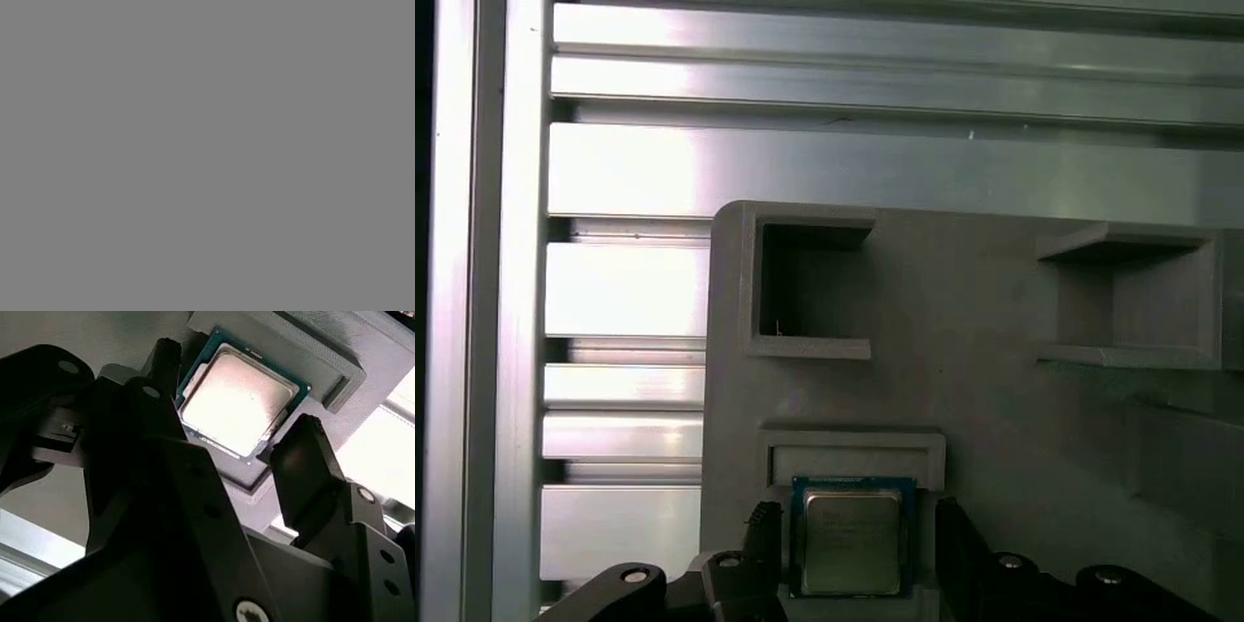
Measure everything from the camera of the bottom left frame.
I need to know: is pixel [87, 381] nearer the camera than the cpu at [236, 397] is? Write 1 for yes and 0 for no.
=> 1
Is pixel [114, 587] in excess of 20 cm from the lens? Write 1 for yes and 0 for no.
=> 0
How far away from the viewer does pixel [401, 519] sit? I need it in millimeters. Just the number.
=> 201
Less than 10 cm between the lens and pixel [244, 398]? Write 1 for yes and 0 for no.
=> 0
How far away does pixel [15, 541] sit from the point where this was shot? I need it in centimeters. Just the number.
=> 21.6
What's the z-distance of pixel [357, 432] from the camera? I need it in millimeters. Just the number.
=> 175
